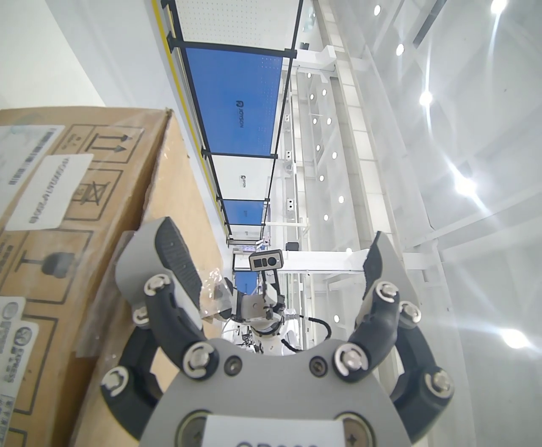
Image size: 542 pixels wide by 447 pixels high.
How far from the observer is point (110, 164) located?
4.27 inches

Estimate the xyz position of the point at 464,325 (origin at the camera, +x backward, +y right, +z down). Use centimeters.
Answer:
(-341.5, 343.8, 186.0)

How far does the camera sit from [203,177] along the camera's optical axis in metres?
3.461

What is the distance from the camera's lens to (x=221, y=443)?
4.2cm

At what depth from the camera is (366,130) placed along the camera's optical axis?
18.576ft

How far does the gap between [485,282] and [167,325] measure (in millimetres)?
4830

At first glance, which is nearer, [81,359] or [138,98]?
[81,359]

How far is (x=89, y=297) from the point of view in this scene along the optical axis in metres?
0.076

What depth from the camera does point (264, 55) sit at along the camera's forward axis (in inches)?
75.01

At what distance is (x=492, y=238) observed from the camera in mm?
3076

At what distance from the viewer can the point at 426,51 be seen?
4.025 meters

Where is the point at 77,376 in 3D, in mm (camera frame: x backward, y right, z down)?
(-68, -74, 57)

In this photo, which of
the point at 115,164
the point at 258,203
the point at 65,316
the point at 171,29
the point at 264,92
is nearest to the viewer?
the point at 65,316

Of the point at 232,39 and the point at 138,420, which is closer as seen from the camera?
the point at 138,420

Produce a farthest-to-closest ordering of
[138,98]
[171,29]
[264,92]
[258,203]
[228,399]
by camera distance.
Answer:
1. [258,203]
2. [264,92]
3. [171,29]
4. [138,98]
5. [228,399]

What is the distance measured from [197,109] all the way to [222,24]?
3.244 ft

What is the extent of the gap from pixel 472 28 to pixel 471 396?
6.578 metres

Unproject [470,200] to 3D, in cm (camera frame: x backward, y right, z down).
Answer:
(-344.7, 351.3, -41.8)

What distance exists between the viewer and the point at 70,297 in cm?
7.4

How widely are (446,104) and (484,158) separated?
1404 mm

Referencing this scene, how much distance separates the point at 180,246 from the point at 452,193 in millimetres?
5088

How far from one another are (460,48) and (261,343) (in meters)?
5.805

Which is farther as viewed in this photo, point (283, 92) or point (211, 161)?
point (211, 161)
